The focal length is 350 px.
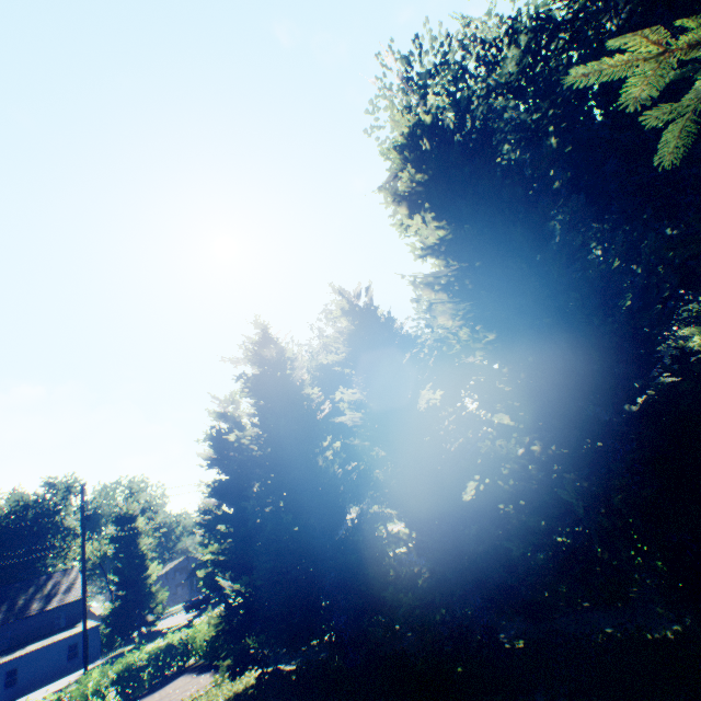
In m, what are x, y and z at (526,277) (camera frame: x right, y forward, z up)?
(4.17, 8.32, 1.73)

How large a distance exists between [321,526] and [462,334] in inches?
355

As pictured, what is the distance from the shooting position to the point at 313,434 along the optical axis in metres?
14.8

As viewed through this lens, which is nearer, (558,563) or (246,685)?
(558,563)

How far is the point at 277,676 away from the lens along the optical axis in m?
13.7

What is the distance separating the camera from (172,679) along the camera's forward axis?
760 inches

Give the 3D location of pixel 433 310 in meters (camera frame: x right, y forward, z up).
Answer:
(2.42, 10.24, 1.17)

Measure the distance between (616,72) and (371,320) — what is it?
9.21 metres

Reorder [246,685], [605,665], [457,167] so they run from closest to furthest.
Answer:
[605,665] < [457,167] < [246,685]

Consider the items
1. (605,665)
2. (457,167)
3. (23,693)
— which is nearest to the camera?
(605,665)

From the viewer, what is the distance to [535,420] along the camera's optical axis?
8.13m

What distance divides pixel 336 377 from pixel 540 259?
88.3ft

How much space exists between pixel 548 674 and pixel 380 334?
9661 mm

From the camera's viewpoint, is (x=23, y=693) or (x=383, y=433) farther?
(x=23, y=693)

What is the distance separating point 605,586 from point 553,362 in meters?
7.30

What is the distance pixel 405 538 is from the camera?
453 inches

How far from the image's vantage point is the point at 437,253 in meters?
10.3

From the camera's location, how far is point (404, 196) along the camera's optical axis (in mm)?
10711

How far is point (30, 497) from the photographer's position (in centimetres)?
5878

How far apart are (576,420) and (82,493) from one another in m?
28.0

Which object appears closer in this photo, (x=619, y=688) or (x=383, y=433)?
(x=619, y=688)

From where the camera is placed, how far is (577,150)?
18000 mm

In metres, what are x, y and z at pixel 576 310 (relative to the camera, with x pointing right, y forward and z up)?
(4.50, 6.97, 0.80)
